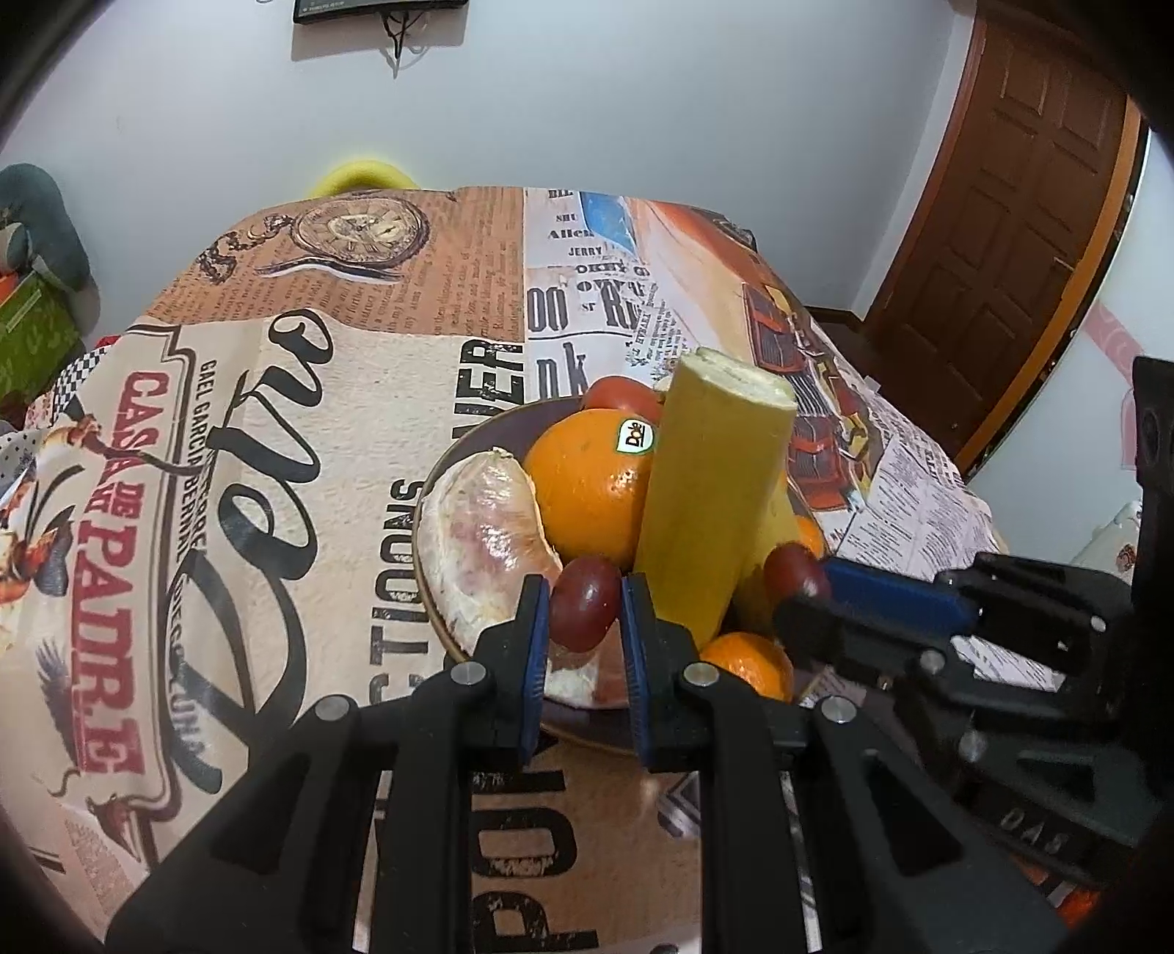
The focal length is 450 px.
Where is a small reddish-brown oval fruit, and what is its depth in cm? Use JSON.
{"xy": [585, 597], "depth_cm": 11.3}
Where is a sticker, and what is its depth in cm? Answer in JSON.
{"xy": [637, 435], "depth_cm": 16.3}
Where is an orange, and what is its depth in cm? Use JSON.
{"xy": [752, 657], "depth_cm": 12.8}
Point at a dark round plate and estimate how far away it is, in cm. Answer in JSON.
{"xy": [515, 428], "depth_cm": 22.8}
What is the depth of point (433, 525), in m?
0.14
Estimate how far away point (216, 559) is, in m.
0.14
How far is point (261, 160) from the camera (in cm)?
66.4
